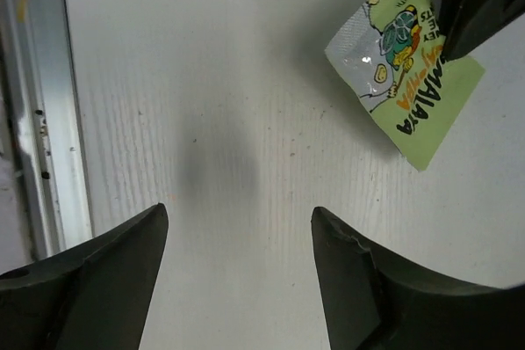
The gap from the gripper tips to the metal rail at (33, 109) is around 156 millimetres.
